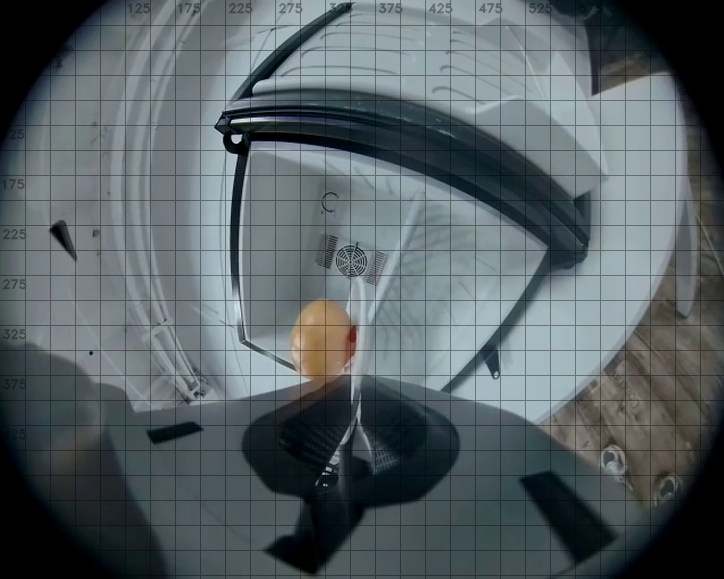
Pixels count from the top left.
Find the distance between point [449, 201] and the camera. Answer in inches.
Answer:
7.3 in
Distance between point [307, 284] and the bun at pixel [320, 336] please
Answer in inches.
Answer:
14.3 in
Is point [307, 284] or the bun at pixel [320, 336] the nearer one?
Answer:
the bun at pixel [320, 336]
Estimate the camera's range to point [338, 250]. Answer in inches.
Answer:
16.9 in
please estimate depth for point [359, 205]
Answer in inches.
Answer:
14.7 in
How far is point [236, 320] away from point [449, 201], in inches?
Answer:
17.0 in
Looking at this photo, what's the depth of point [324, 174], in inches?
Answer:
11.9 in
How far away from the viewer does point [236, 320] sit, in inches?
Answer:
12.6 in
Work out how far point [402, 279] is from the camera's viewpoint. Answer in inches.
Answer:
16.9 in
